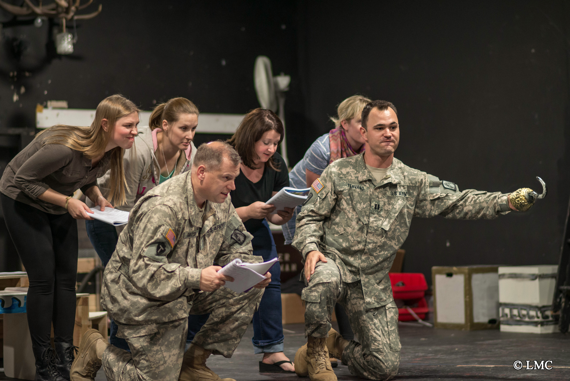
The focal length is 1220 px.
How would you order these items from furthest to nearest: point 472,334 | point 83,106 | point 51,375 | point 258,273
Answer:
point 83,106, point 472,334, point 51,375, point 258,273

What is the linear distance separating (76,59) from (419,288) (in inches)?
174

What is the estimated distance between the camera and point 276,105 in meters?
14.5

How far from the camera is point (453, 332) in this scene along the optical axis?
30.0 ft

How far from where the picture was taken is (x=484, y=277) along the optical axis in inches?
376

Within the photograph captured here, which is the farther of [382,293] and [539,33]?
[539,33]

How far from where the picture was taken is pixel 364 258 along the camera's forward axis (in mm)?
5449

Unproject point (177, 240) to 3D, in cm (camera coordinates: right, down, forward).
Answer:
(-41, 19, 459)

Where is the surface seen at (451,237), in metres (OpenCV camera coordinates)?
(1.54, 0.43, 11.20)

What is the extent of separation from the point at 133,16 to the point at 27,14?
159cm

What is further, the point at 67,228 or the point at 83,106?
the point at 83,106

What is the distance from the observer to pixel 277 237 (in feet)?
39.3

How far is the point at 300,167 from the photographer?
7207 millimetres

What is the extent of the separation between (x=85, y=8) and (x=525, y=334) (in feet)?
21.1

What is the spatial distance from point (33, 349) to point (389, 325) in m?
1.57

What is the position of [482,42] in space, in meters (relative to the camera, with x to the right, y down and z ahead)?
(1.71, -1.28, 10.54)

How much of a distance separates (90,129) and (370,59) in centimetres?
785

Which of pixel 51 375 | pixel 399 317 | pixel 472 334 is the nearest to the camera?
pixel 51 375

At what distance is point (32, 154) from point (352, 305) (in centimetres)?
157

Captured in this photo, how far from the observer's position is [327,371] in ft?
17.0

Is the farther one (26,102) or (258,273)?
(26,102)

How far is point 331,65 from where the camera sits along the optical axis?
1404 centimetres

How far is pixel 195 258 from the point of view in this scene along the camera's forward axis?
4.73 m
